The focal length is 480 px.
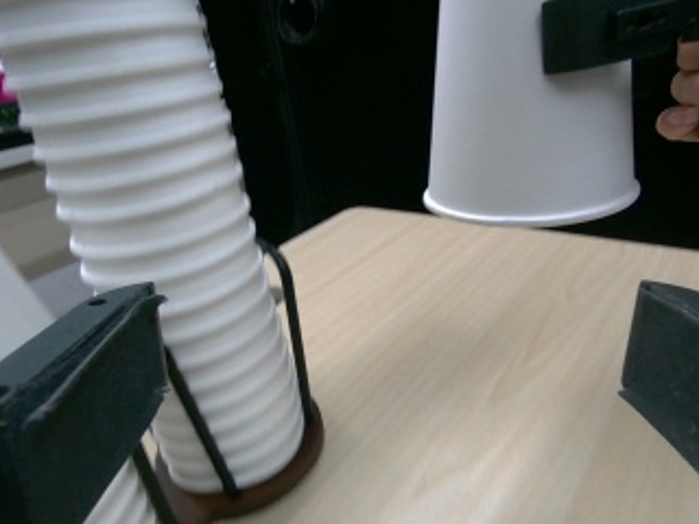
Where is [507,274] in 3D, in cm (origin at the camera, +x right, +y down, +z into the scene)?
(15.3, 1.1, 45.6)

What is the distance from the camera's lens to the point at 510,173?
181 mm

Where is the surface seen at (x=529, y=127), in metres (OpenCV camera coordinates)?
(0.066, -0.050, 0.173)

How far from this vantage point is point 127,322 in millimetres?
77

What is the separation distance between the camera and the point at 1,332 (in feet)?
0.522

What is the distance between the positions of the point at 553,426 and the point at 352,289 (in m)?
0.240

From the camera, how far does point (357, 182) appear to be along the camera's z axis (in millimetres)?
1530

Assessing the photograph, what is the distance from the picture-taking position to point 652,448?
258 millimetres

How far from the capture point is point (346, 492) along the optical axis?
264mm

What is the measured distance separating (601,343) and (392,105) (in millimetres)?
1101

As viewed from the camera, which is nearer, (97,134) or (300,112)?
(97,134)

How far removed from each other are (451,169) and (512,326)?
0.729 feet

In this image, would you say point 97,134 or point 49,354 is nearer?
point 49,354

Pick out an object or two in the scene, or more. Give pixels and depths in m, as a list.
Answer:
- held cup [529, 112]: 0.172 m

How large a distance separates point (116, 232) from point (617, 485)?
10.72 inches

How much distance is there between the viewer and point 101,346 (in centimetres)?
6.9

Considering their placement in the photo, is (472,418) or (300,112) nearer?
(472,418)

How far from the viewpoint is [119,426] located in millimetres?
74
